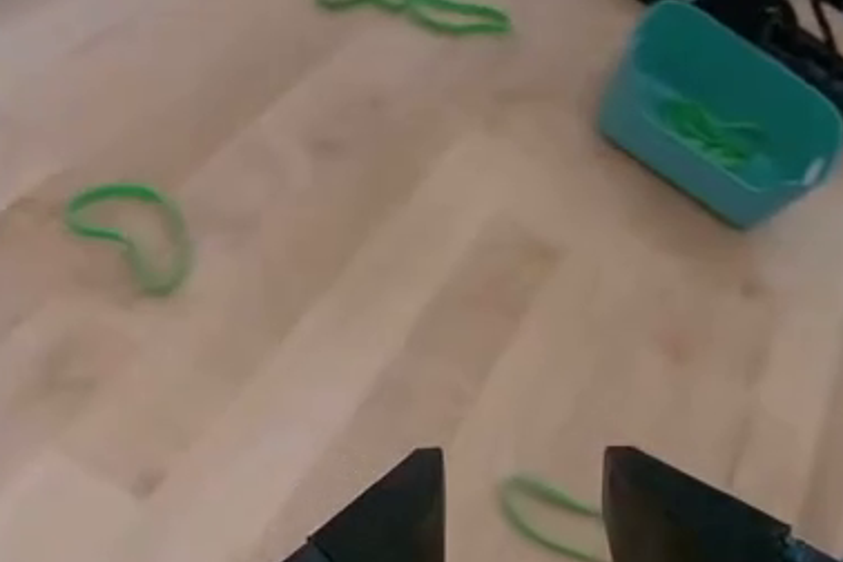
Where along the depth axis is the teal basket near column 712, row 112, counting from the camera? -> Around 20.7 inches
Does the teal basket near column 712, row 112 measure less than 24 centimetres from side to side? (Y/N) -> Y
